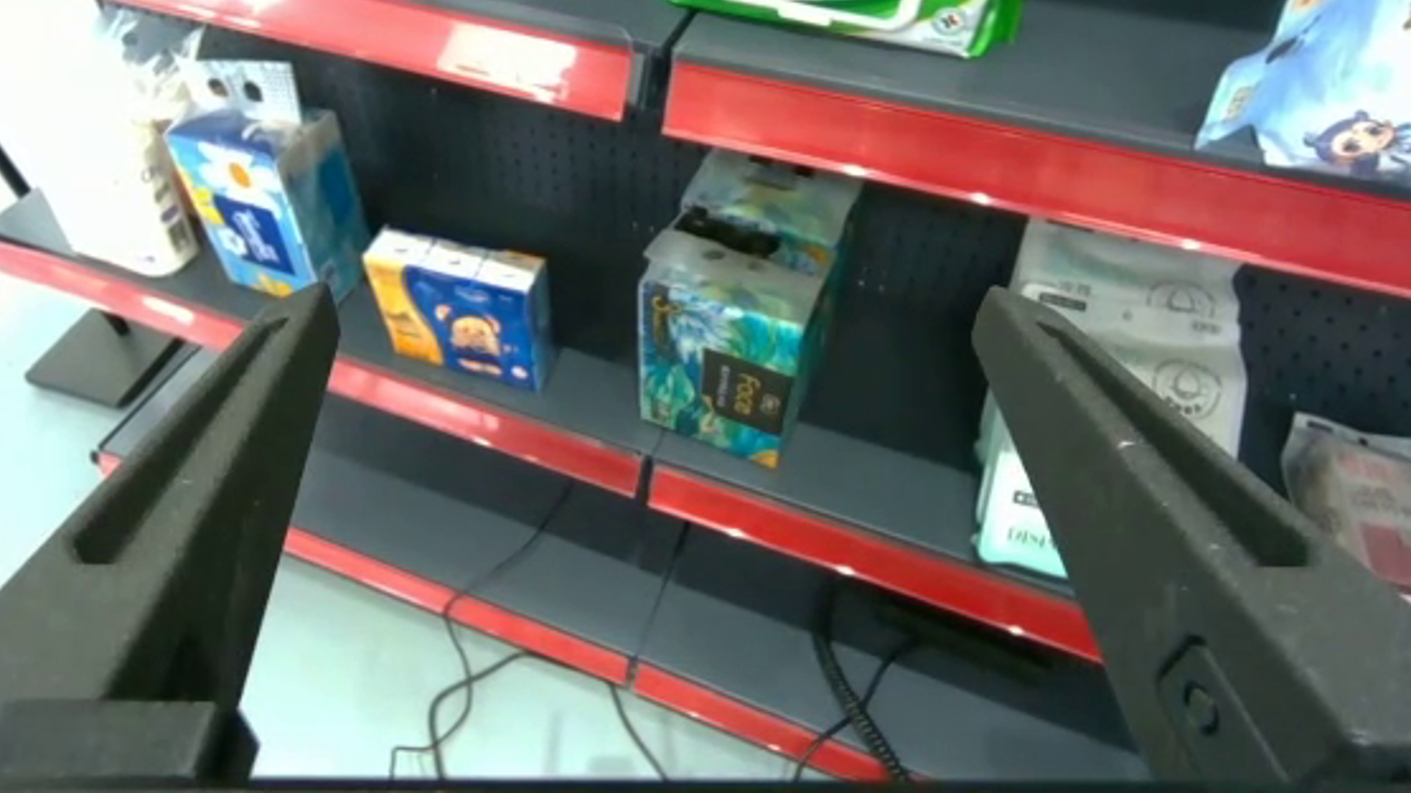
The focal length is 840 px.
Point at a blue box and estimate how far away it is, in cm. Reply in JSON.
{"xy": [263, 171], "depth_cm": 72.6}
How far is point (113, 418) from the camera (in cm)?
135.1
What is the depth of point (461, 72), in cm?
49.3
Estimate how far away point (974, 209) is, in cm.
77.2
